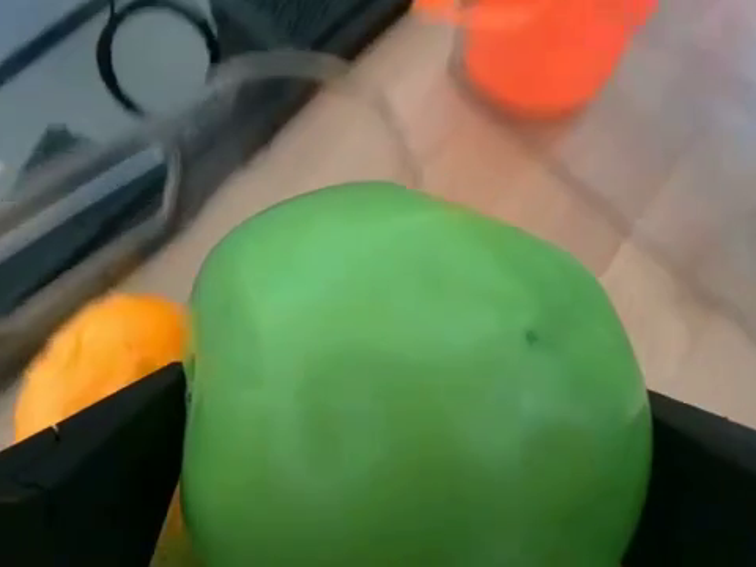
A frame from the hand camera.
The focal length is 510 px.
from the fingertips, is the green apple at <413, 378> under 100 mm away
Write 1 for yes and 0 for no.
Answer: 1
